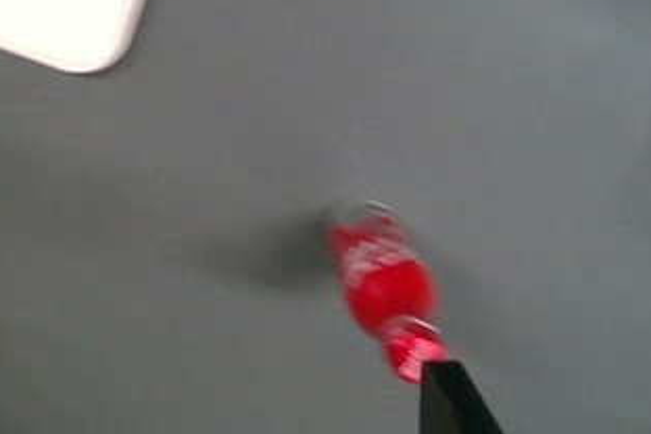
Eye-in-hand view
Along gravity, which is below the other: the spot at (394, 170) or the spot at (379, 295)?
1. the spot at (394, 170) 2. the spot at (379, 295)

1

